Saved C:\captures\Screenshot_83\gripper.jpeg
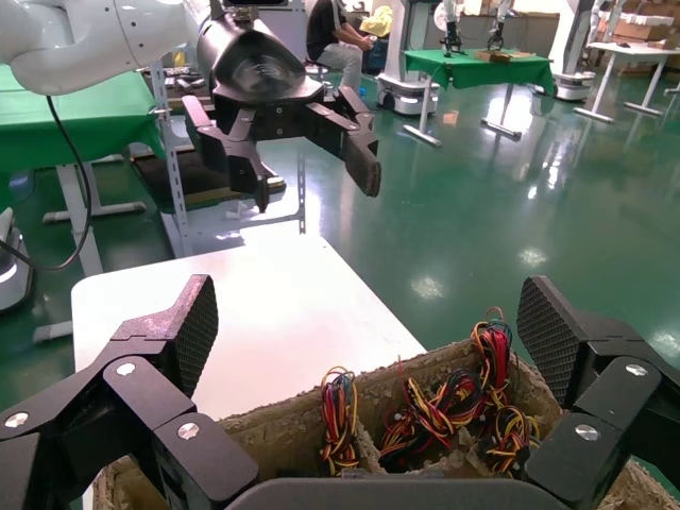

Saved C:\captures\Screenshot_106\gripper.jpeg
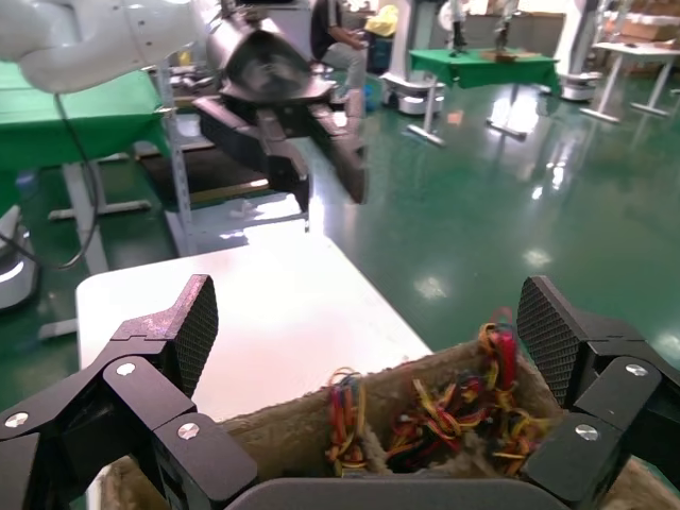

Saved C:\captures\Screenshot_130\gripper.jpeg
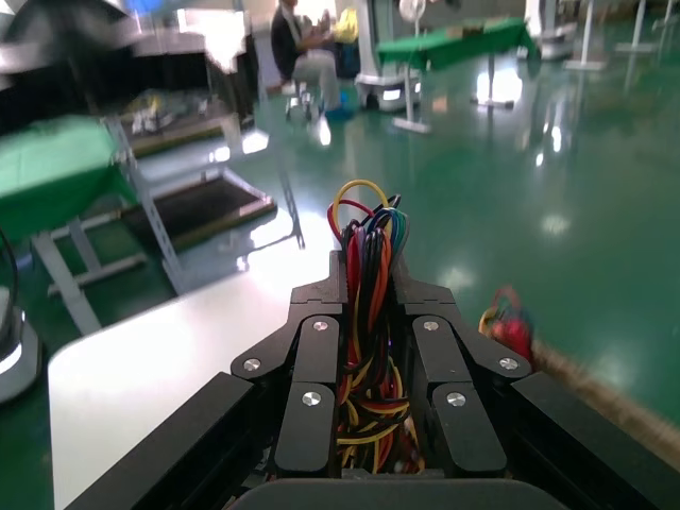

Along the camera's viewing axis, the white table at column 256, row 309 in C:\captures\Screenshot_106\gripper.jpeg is 0.95 meters out.
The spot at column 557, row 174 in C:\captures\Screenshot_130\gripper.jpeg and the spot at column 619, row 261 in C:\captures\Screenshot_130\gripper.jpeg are 0.94 meters apart.
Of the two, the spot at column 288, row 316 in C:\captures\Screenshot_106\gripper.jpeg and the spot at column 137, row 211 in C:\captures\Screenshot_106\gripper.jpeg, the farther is the spot at column 137, row 211 in C:\captures\Screenshot_106\gripper.jpeg.
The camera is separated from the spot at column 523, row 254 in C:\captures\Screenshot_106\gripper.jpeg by 2.51 meters.
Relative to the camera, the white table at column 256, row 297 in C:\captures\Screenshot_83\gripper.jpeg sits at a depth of 0.98 meters.
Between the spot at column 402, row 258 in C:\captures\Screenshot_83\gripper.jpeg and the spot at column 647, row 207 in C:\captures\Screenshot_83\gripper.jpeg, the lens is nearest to the spot at column 402, row 258 in C:\captures\Screenshot_83\gripper.jpeg.
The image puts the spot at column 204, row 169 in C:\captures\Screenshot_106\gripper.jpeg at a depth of 2.04 meters.
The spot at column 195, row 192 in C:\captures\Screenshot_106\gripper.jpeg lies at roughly 1.85 meters from the camera.
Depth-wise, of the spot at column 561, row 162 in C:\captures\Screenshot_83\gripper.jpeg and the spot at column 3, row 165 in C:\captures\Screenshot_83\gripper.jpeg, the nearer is the spot at column 3, row 165 in C:\captures\Screenshot_83\gripper.jpeg.
